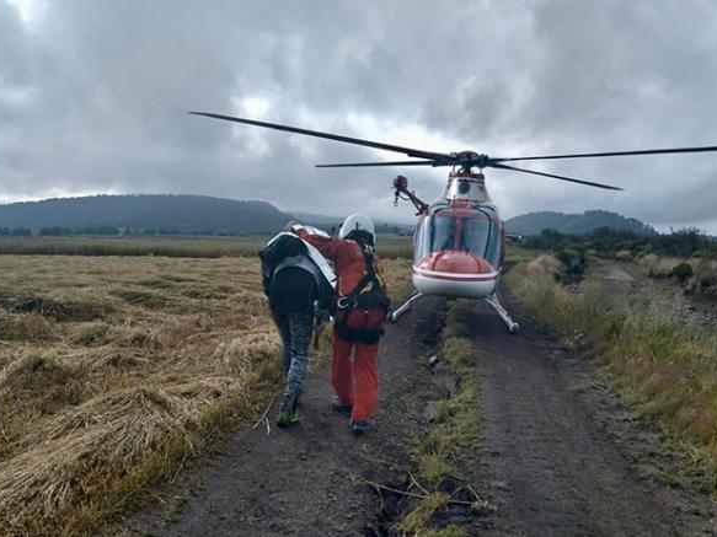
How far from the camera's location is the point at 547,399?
605cm

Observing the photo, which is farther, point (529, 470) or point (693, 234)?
point (693, 234)

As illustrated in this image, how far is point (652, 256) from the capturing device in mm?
35638

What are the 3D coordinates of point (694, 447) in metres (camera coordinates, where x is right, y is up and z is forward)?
(3.28, -1.76, 4.58)

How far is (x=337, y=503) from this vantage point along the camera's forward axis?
359 centimetres

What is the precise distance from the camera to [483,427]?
5.06 meters

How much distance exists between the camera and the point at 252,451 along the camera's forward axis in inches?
170

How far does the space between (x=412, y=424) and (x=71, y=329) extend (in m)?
6.36

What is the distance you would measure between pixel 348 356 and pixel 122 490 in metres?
2.50

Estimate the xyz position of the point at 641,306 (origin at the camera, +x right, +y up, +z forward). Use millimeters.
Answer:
(6381, -861, 10601)

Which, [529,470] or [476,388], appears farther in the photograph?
[476,388]

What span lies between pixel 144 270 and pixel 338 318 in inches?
579

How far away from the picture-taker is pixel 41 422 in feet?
15.4

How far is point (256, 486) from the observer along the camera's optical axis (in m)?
3.76

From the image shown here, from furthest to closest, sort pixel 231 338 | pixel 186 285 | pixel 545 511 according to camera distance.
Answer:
pixel 186 285
pixel 231 338
pixel 545 511

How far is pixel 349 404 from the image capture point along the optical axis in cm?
537

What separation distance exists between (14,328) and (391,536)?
305 inches

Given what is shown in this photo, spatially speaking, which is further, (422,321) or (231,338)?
(422,321)

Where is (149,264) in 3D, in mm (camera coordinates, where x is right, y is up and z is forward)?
(-9593, 167, 22186)

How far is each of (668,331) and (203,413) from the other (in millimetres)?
7728

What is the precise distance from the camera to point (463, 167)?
11.8 m

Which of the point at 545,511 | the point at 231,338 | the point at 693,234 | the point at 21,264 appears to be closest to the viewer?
the point at 545,511

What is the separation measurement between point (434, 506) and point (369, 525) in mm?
515
